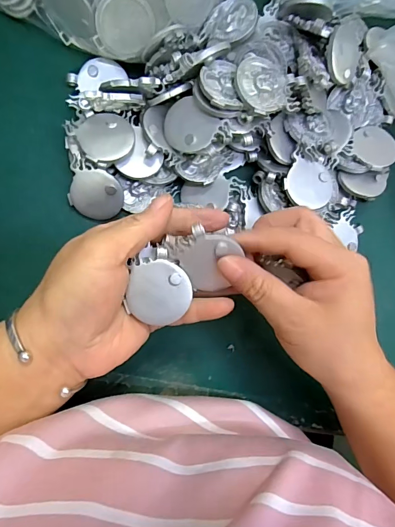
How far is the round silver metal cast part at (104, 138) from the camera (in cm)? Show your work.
Edge pixels: (75, 138), (134, 138)
Actual size ≈ 4.3 cm
Apparent size = 134 - 75 = 59 px
Focal length ≈ 370 px
Depth = focal length · actual size / apparent size = 370 · 4.3 / 59 = 27.0 cm
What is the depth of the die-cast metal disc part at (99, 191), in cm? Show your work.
Edge pixels: (68, 195), (123, 195)
Actual size ≈ 4.2 cm
Apparent size = 123 - 68 = 55 px
Depth = focal length · actual size / apparent size = 370 · 4.2 / 55 = 28.3 cm
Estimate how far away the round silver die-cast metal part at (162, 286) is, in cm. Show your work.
Edge pixels: (157, 247), (157, 327)
Actual size ≈ 4.8 cm
Apparent size = 327 - 247 = 80 px
Depth = focal length · actual size / apparent size = 370 · 4.8 / 80 = 22.2 cm
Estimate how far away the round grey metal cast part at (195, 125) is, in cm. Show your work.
Edge pixels: (169, 109), (209, 144)
Actual size ≈ 3.9 cm
Apparent size = √((209 - 169)² + (144 - 109)²) = 53 px
Depth = focal length · actual size / apparent size = 370 · 3.9 / 53 = 27.2 cm
